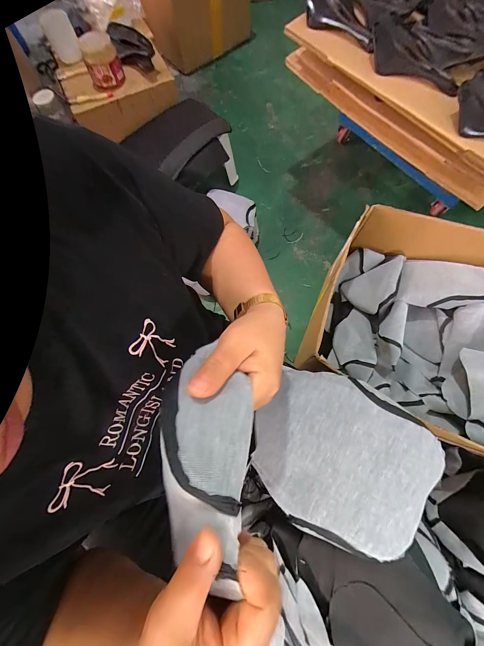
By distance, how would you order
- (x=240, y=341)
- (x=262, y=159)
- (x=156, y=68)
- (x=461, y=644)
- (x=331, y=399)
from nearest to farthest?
(x=240, y=341), (x=331, y=399), (x=461, y=644), (x=156, y=68), (x=262, y=159)

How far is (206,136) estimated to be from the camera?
2.567ft

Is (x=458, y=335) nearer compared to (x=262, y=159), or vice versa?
(x=458, y=335)

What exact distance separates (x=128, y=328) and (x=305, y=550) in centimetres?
57.7

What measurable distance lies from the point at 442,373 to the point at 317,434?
47.5 centimetres

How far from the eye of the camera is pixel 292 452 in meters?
0.347

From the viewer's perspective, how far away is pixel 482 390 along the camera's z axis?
0.532 metres

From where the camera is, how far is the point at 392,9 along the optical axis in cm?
57.6

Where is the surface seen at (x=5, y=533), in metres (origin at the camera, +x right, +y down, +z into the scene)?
(-0.162, 0.144, 0.178)

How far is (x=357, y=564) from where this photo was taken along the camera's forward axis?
487mm

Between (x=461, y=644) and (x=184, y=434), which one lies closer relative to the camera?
(x=184, y=434)

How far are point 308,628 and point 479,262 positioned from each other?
2.916 ft

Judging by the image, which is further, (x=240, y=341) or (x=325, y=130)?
(x=325, y=130)

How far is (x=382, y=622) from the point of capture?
0.442m

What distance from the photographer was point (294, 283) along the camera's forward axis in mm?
937

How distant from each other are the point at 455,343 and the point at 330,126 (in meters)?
0.955

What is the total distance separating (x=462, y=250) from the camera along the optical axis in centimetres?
64.3

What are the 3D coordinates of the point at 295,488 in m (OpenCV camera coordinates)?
(0.069, 0.215, 0.338)

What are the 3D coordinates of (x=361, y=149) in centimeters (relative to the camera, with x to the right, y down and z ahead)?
(45.7, -66.3, 99.5)

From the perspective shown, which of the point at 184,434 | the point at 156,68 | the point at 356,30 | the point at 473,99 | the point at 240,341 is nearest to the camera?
the point at 184,434

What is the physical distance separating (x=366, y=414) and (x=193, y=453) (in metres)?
0.257

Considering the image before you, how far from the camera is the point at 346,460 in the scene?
32.3 centimetres

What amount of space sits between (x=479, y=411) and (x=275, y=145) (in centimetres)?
109.8
